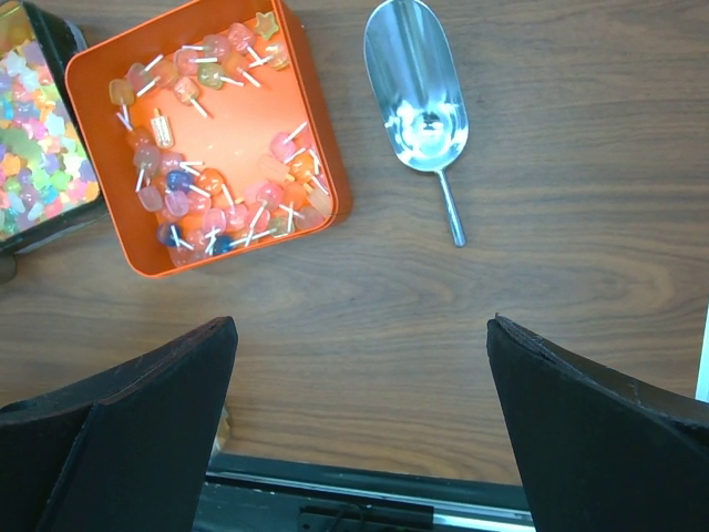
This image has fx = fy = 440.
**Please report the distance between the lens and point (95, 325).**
about 0.441 m

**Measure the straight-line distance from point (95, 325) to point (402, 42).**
about 0.395 m

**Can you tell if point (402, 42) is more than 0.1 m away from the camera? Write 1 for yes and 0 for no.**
1

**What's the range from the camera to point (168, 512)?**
about 0.101 m

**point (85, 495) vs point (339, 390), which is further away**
point (339, 390)

